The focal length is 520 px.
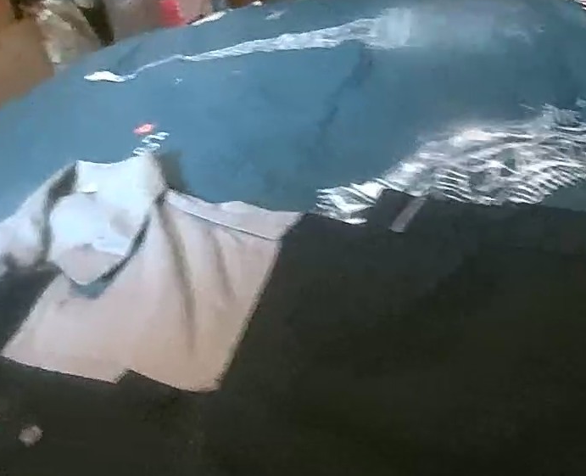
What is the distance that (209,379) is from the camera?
0.811 feet

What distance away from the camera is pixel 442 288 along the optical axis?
0.216 m

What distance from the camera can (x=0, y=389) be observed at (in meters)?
0.286

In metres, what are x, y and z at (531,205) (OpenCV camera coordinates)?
(0.119, -0.020, 0.249)

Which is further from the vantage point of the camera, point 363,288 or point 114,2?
point 114,2

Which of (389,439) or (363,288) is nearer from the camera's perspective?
(389,439)

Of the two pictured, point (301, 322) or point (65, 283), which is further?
point (65, 283)

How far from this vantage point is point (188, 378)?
0.254 m

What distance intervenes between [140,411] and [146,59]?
78.2cm

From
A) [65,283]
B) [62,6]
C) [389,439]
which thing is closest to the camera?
[389,439]

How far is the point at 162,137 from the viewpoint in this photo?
1.716 ft

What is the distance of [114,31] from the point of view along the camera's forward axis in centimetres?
211.6

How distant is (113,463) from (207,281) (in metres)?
0.131

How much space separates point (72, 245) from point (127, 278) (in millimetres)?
85

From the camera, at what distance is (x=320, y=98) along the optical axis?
0.476 metres

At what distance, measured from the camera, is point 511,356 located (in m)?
0.178

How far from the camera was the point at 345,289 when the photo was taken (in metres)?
0.246

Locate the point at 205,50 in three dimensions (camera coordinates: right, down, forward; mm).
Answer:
(-154, -308, 815)

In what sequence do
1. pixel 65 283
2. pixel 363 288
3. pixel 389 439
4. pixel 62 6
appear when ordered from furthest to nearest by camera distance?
pixel 62 6 > pixel 65 283 > pixel 363 288 > pixel 389 439

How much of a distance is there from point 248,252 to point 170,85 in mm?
434

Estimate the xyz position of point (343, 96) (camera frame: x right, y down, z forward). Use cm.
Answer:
(3.9, -12.9, 46.4)

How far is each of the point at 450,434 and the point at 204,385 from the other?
12.7 cm

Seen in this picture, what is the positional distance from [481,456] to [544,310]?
0.070 m
